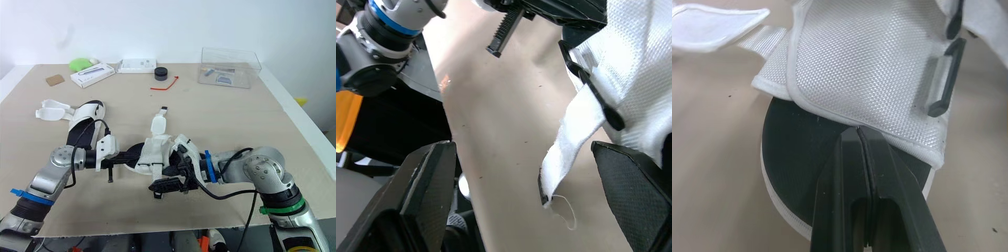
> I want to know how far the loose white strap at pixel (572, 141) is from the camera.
10.1 centimetres from the camera.
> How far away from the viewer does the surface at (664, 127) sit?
Depth: 7.3 centimetres.
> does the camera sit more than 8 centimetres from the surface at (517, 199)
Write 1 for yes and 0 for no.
1
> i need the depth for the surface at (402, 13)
About 19.9 centimetres.
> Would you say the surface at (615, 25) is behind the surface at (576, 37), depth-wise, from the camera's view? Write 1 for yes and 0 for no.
0
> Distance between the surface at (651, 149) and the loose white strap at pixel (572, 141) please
3.3 centimetres or so.
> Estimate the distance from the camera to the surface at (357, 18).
The surface at (357, 18) sits about 21.9 centimetres away.
